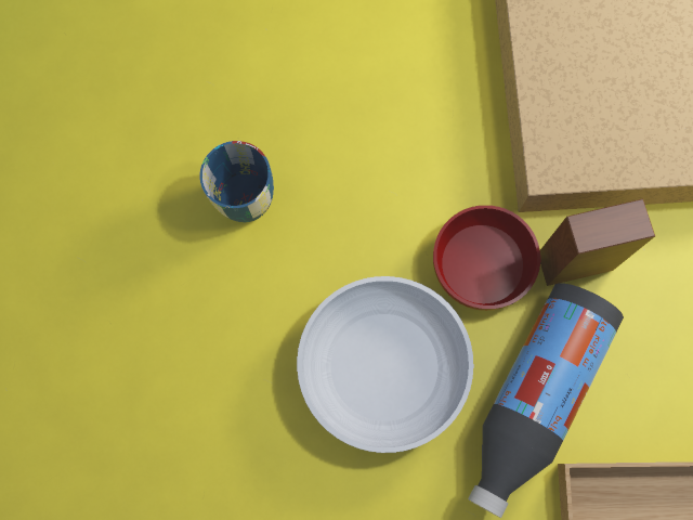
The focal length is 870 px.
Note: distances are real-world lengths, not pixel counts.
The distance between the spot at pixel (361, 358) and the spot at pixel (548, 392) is 16 centimetres.
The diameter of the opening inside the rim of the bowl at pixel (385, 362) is 14 centimetres.
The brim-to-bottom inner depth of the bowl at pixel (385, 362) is 3 centimetres.
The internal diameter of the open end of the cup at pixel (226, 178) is 6 centimetres.
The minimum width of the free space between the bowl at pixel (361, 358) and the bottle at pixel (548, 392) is 2 centimetres.
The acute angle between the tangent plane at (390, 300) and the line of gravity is 52 degrees.
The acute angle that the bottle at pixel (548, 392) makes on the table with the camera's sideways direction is 61 degrees.
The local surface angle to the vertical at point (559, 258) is 0 degrees.
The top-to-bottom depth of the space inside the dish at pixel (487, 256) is 3 centimetres.
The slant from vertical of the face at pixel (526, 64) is 90 degrees.
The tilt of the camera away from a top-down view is 14 degrees.
